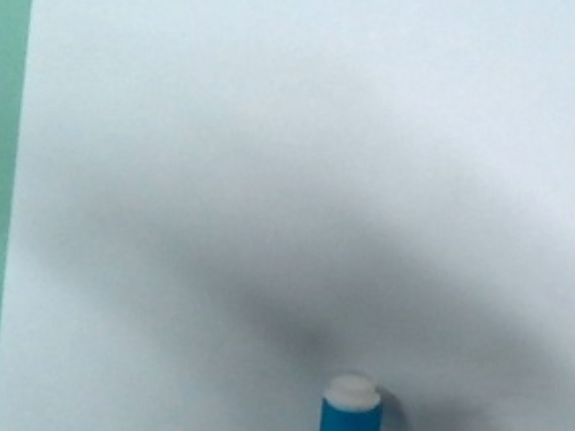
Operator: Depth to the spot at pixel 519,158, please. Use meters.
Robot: 0.203 m.
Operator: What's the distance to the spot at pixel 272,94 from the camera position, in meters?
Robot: 0.211 m.
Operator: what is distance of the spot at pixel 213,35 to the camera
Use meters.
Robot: 0.213 m.
